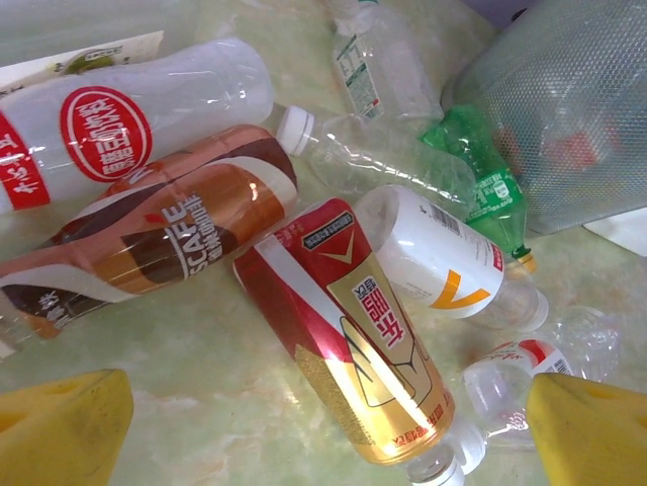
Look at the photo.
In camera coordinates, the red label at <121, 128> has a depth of 18 centimetres.
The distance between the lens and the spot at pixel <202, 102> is 21 centimetres.
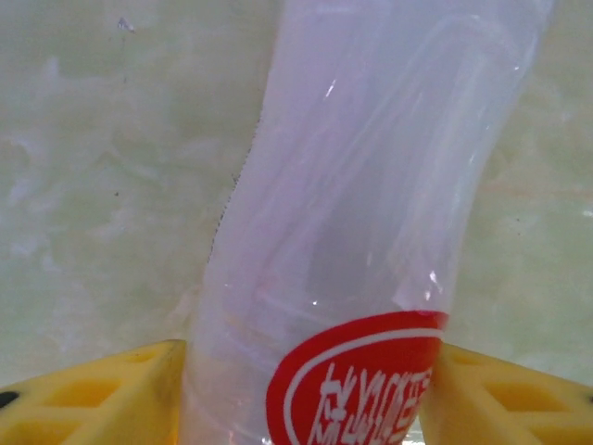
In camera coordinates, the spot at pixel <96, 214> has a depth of 11 centimetres.
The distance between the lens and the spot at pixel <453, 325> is 11 centimetres.
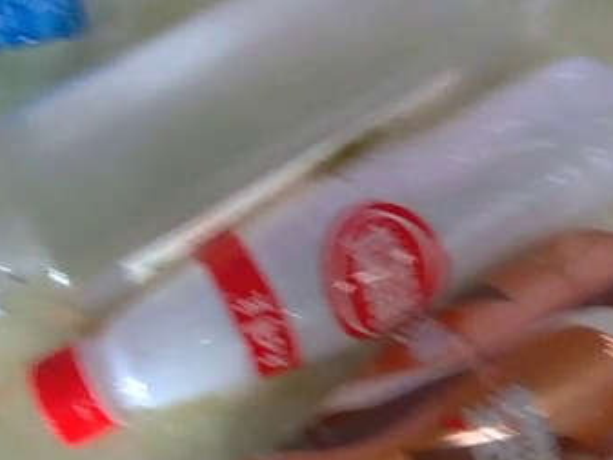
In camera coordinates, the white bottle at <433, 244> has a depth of 21 centimetres.
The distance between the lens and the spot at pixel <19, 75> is 26 centimetres.
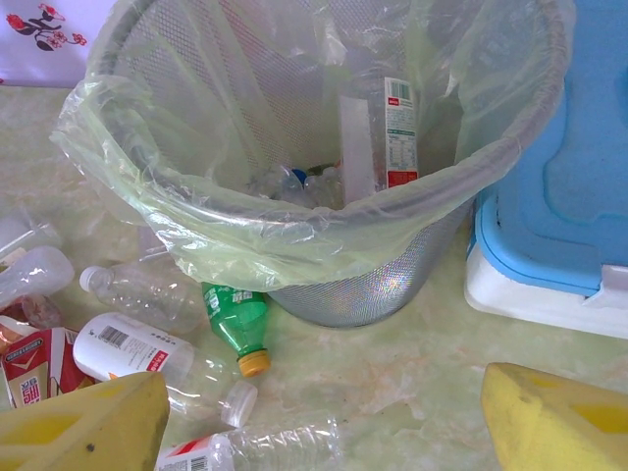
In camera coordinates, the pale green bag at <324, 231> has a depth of 16 centimetres.
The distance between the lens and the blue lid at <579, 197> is 26 centimetres.
